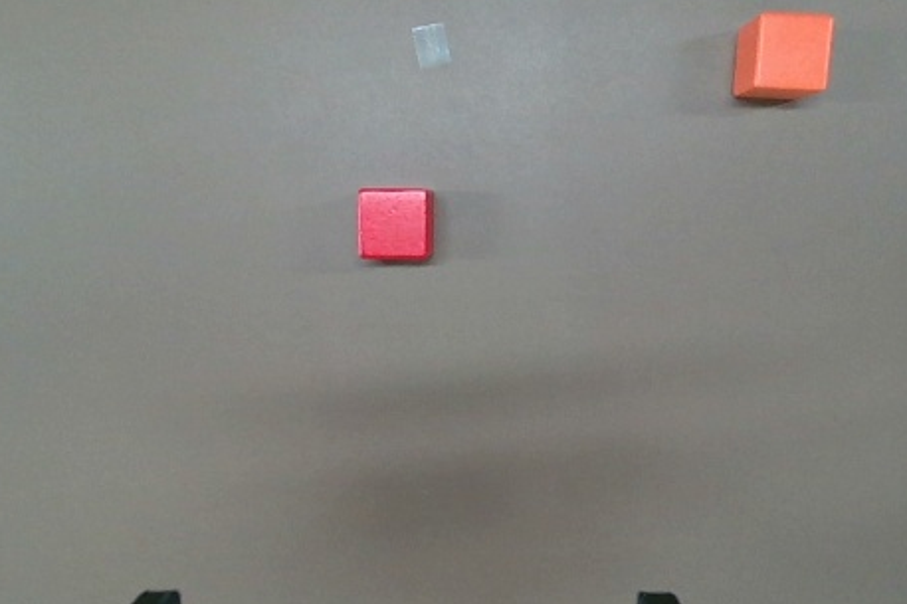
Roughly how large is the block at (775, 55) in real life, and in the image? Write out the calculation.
Physical size ≈ 5.9 cm
Edges: (737, 53), (828, 59)
Apparent size = sqrt((828 - 737)^2 + (59 - 53)^2) = 91 px
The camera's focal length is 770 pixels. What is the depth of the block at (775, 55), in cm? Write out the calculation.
Distance = focal length * physical size / apparent size = 770 * 5.9 / 91 = 49.9 cm
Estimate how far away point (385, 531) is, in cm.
62.3
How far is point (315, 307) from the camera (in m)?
0.595
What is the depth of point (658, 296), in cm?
58.7
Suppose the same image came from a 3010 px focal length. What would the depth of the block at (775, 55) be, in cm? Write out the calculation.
Distance = focal length * physical size / apparent size = 3010 * 5.9 / 91 = 195.2 cm
